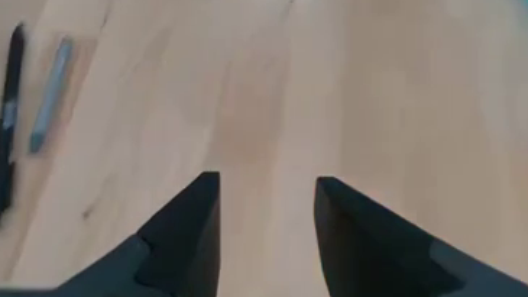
Would cropping away the right half of this picture keep the grey crayon in view?
yes
Nudging the grey crayon sideways with fingers on its right side in the camera's view: toward the gripper or away from the gripper?
away from the gripper
